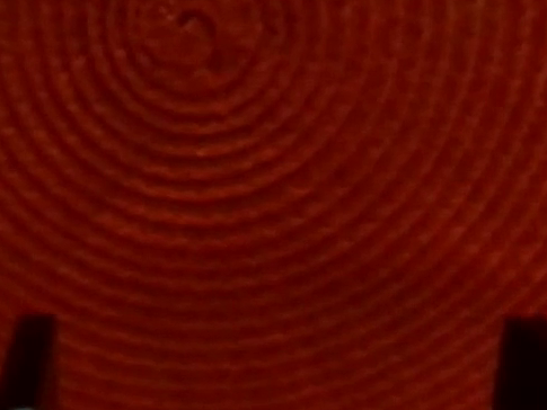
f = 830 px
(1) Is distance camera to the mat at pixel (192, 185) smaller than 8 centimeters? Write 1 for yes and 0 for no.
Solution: 0
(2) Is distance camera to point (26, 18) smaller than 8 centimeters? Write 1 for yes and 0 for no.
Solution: 0
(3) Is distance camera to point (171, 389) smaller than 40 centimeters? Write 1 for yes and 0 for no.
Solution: 1
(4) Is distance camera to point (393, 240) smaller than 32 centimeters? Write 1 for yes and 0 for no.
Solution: 1
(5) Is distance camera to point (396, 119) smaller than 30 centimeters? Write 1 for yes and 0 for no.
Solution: 1
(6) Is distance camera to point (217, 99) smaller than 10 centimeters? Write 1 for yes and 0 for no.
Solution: 0
